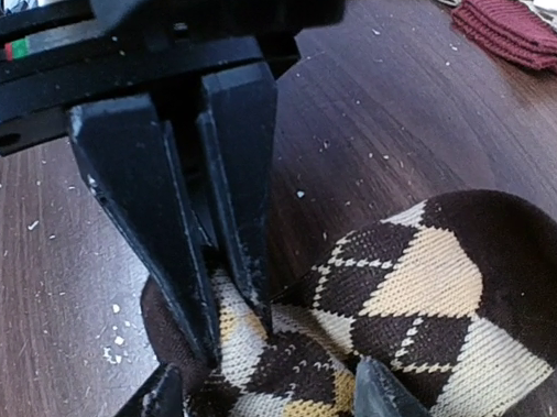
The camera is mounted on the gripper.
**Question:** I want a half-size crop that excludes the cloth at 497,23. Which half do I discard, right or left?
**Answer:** right

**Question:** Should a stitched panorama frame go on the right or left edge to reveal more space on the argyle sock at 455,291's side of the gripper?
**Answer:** right

